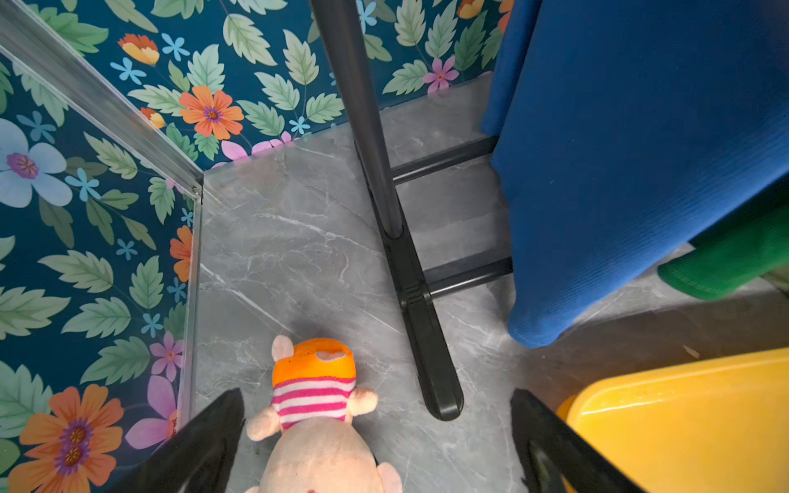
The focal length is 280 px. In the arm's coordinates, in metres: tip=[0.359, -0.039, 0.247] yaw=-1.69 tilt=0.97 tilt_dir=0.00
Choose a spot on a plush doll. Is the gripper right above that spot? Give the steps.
Plush doll: pixel (315, 397)
Spot straight below the gripper: (418, 404)
Offset right in the picture ≈ -0.088 m
Offset up in the picture ≈ 0.007 m
Picture right, in the arm's axes = (cos(yaw), sin(yaw)) = (cos(-1.69), sin(-1.69)) = (-0.119, -0.993)
Picture up, in the arm's axes = (-sin(yaw), cos(yaw)) = (0.993, -0.119)
Move = offset right × picture right + offset up × picture up = -0.088 × (-0.119, -0.993) + 0.007 × (0.993, -0.119) = (0.017, 0.087) m
New position = tip + move = (0.359, -0.039) + (0.017, 0.087) = (0.376, 0.048) m
Distance to move = √(0.017² + 0.087²) = 0.089 m
Lined up (within 0.02 m)? 0.089 ≥ 0.02, so no
